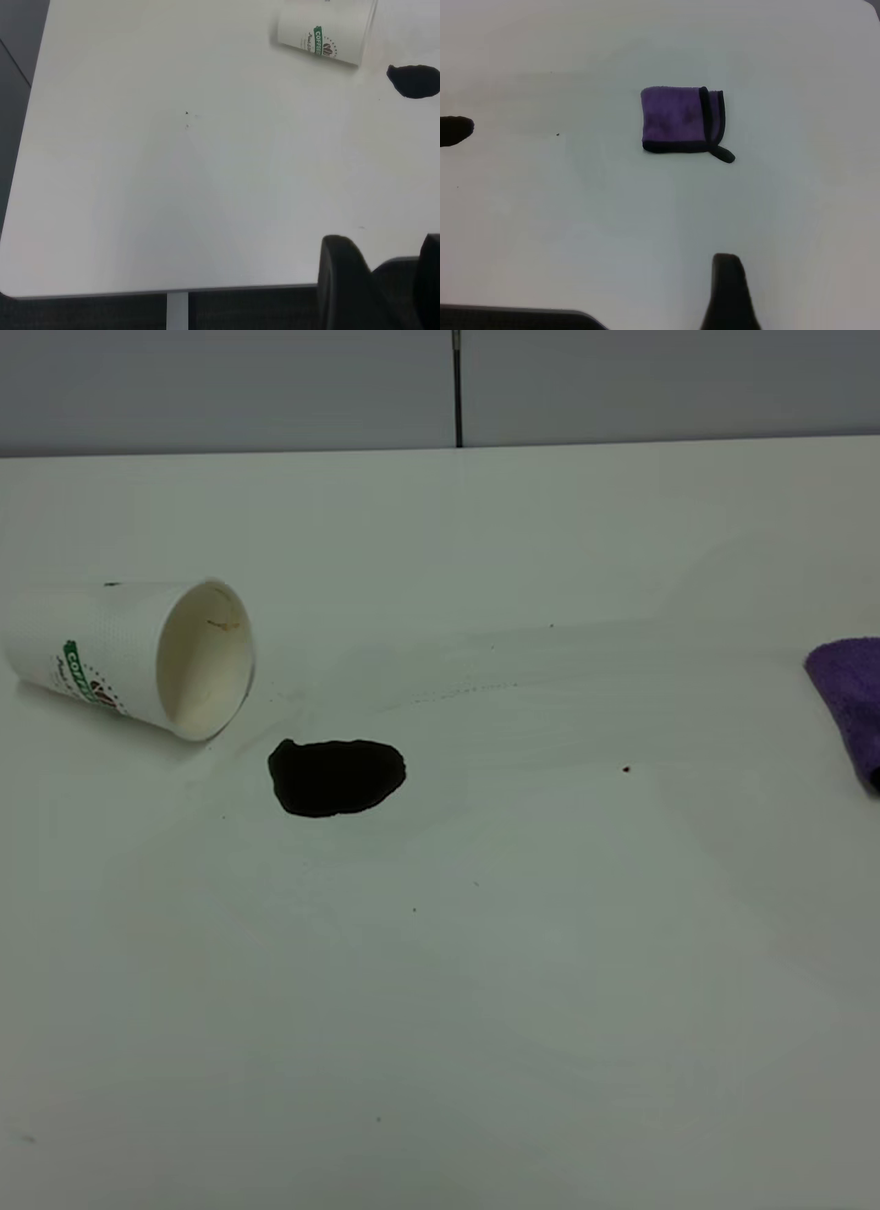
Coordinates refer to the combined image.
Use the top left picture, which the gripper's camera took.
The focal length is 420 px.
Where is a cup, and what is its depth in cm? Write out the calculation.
Location: (323, 35)
Opposite edges: (280, 11), (365, 33)
Span in the image = sqrt((365 - 280)**2 + (33 - 11)**2) = 88 px
Real span ~ 12.3 cm
Distance = focal length * real span / span in the image = 420 * 12.3 / 88 = 58.7 cm
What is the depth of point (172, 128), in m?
0.557
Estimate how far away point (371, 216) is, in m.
0.496
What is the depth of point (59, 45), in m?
0.624
